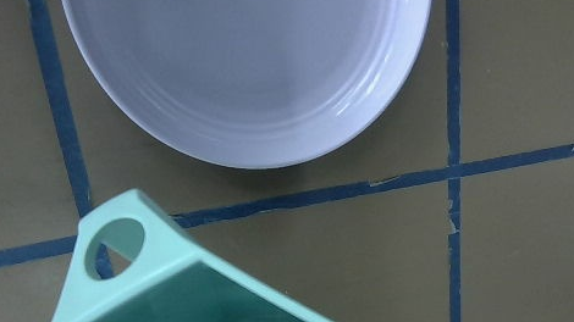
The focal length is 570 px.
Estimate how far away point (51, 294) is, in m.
0.340
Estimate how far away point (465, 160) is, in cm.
39.8
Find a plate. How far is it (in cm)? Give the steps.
Position in the image: (253, 49)
Endpoints: (81, 50), (418, 50)
Apparent size = 418 - 81 = 337 px
True size ~ 18.6 cm
Distance from the camera = focal length * true size / apparent size = 570 * 18.6 / 337 = 31.5 cm
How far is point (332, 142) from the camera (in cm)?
33.6
